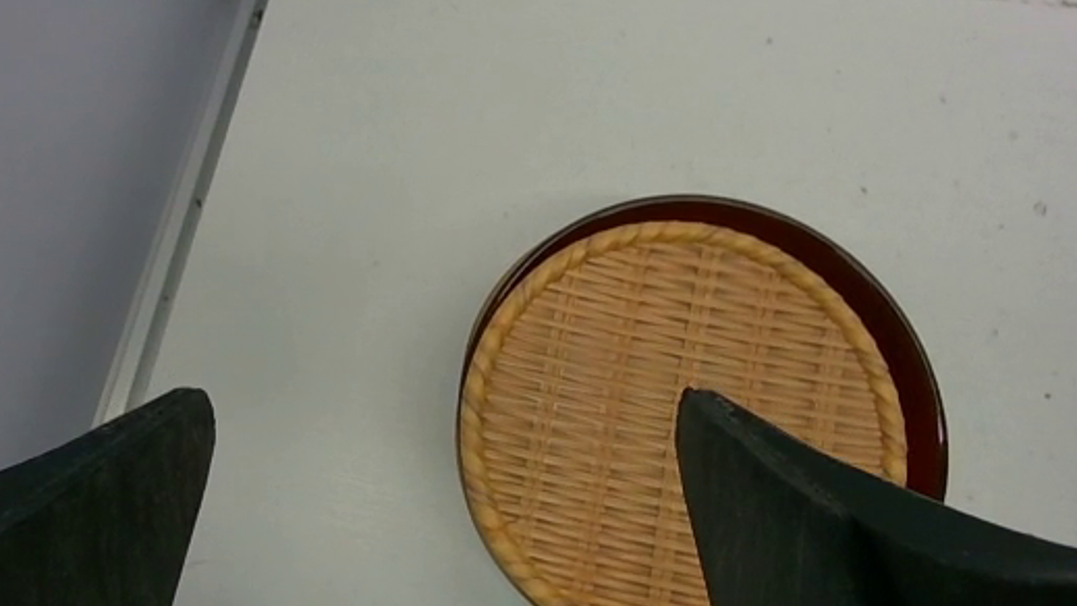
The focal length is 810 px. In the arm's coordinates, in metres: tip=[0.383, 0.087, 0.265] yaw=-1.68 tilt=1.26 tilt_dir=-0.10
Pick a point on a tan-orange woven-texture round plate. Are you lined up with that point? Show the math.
Tan-orange woven-texture round plate: pixel (640, 306)
Spot straight below the gripper: (470, 549)
Offset right in the image ≈ 0.072 m
Offset up in the image ≈ 0.088 m
Image right, in the arm's axes = (cos(yaw), sin(yaw)) = (cos(-1.68), sin(-1.68)) = (-0.109, -0.994)
Image up, in the arm's axes = (-sin(yaw), cos(yaw)) = (0.994, -0.109)
Move = offset right × image right + offset up × image up = 0.072 × (-0.109, -0.994) + 0.088 × (0.994, -0.109) = (0.080, -0.081) m
New position = tip + move = (0.383, 0.087) + (0.080, -0.081) = (0.463, 0.006) m
Distance to move = √(0.080² + (-0.081)²) = 0.114 m
Lined up (within 0.02 m)? 0.114 ≥ 0.02, so no
